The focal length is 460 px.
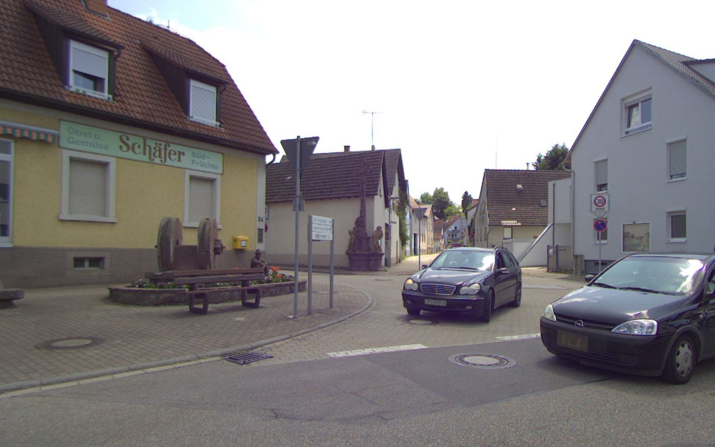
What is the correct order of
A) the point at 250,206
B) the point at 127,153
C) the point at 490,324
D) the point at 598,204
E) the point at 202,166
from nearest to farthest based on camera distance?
the point at 490,324 < the point at 127,153 < the point at 202,166 < the point at 250,206 < the point at 598,204

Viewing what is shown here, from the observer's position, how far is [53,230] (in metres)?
12.6

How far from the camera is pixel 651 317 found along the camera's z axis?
5012mm

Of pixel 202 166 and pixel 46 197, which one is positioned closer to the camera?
pixel 46 197

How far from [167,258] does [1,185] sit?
7.87 m

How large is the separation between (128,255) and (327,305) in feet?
25.2

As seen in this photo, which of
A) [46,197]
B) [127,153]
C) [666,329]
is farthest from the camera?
[127,153]

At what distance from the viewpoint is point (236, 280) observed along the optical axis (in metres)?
11.1

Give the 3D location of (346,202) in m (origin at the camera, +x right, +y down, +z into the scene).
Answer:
(-0.59, -1.16, 26.12)

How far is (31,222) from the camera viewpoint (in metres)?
12.3

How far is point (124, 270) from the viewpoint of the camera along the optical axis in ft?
45.5

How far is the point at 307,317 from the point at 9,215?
890cm

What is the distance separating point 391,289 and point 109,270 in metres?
8.25

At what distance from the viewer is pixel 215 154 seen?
16.4m

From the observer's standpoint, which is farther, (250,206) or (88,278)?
(250,206)

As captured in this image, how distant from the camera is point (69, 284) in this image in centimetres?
1244

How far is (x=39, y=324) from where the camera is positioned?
7174 millimetres

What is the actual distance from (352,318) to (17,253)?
30.4 ft

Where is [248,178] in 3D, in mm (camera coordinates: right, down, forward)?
(-4054, -1625, 17429)

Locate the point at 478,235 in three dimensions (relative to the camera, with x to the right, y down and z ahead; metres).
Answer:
(13.12, 1.21, 48.65)

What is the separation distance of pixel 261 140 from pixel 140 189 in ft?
16.1

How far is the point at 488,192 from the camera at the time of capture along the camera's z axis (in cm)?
4630

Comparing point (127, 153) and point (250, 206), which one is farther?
point (250, 206)
